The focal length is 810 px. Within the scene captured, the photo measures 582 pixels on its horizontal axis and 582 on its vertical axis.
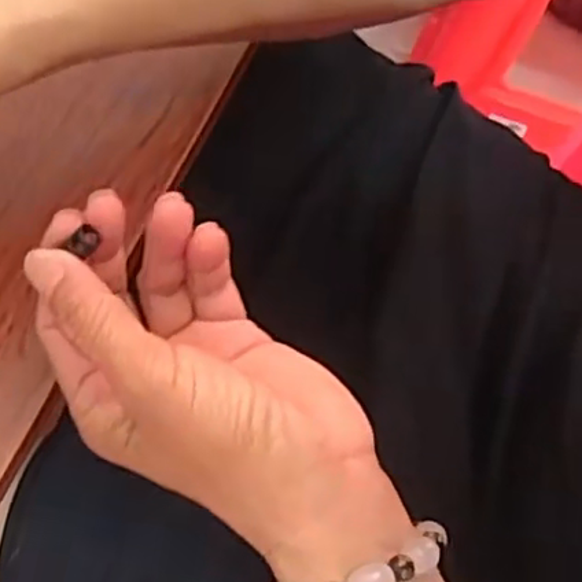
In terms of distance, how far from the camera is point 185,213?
259 mm

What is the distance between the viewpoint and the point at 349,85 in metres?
0.49

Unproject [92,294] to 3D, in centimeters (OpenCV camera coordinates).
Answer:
(-6.2, 0.1, 24.8)

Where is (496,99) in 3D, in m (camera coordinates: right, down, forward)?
(0.202, -0.190, 0.844)

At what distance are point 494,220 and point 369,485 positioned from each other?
0.27 m

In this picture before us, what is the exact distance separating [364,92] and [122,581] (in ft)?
1.01

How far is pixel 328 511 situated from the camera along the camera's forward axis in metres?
0.24

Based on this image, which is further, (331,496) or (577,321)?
(577,321)

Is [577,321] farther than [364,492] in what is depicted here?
Yes

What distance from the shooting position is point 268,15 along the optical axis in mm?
302

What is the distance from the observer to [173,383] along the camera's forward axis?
0.23m

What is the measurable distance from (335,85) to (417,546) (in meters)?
0.32

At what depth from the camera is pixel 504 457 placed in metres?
0.37

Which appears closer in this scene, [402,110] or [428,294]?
[428,294]

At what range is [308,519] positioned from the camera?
23.5cm

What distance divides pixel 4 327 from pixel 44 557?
0.393 feet

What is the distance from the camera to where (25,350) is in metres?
0.29

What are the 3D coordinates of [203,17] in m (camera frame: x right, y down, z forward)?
(-0.031, -0.096, 0.287)

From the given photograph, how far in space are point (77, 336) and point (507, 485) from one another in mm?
209

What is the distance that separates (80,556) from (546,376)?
236 millimetres

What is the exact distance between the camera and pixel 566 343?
1.385 ft

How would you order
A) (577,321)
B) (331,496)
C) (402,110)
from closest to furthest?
(331,496) → (577,321) → (402,110)

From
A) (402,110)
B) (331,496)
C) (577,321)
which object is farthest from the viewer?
(402,110)
